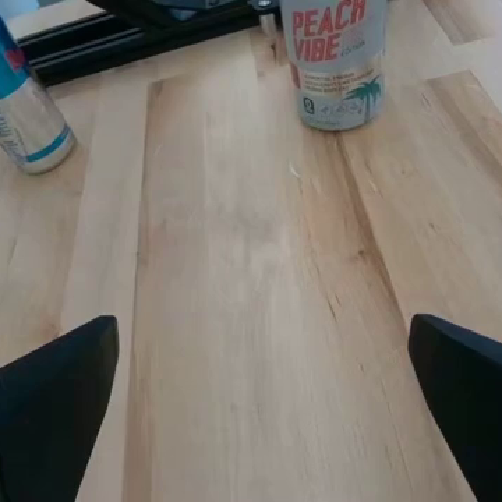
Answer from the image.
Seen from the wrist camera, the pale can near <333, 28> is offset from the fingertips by two inches right.
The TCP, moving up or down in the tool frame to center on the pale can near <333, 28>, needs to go three inches up.
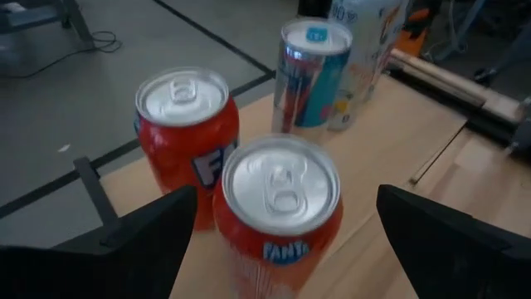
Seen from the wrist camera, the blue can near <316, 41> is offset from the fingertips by one inch right.
